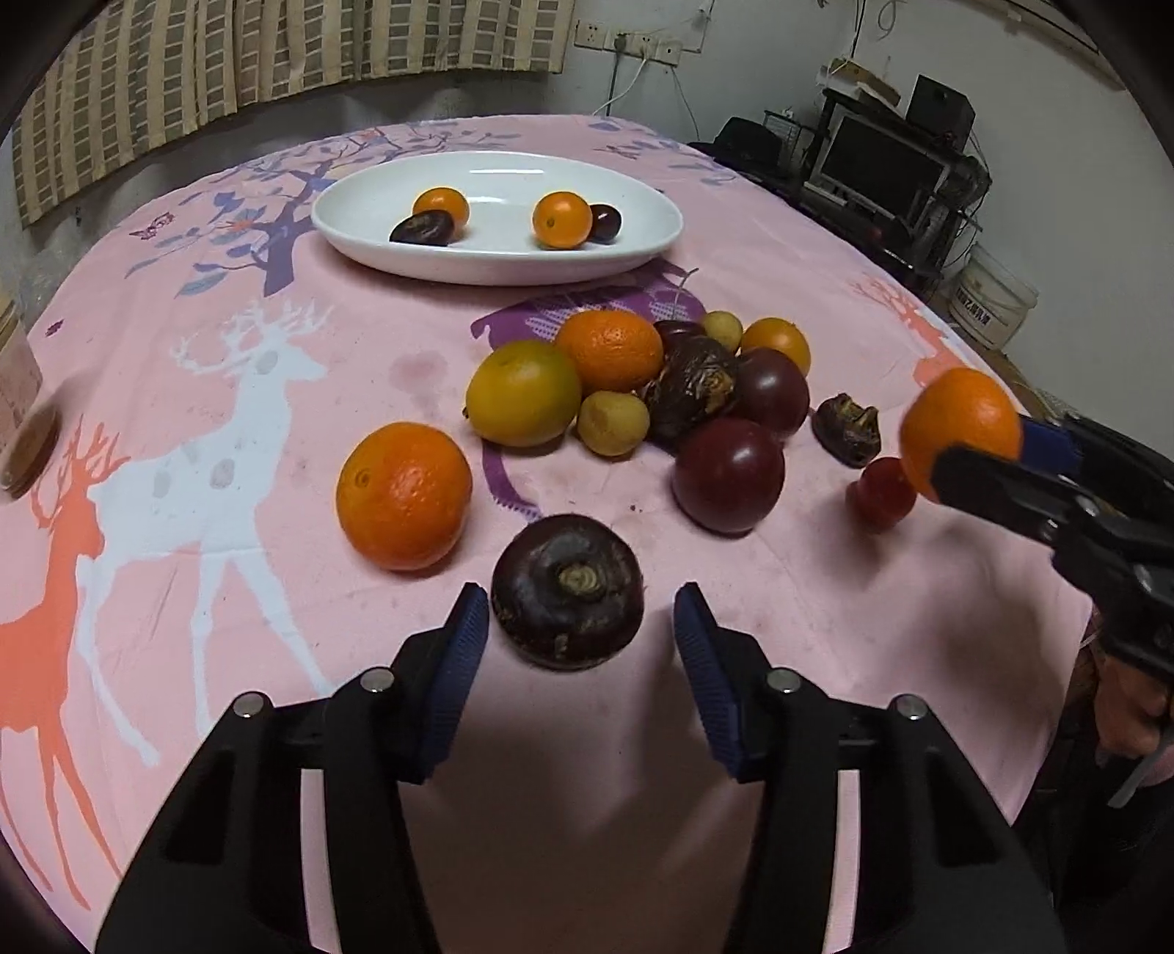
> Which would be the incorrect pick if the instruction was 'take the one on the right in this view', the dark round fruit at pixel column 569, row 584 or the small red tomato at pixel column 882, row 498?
the dark round fruit
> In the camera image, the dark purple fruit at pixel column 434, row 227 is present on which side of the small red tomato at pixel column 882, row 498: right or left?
left
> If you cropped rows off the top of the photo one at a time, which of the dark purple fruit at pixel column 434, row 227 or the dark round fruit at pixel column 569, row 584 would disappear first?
the dark purple fruit
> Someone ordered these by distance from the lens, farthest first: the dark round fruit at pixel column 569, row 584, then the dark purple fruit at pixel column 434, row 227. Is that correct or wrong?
wrong
